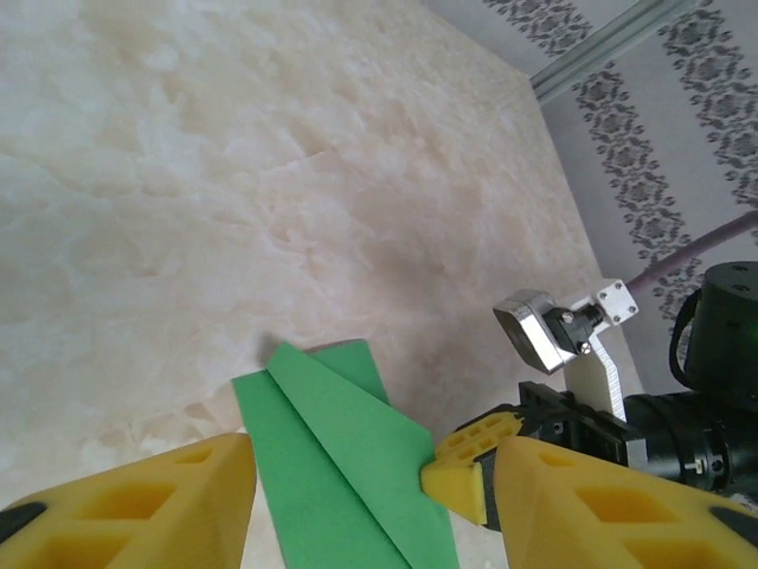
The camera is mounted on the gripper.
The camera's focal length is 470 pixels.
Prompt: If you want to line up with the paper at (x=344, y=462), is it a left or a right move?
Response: left

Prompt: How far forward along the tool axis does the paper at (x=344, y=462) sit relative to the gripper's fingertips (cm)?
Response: 11.3

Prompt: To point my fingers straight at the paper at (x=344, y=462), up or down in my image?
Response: down

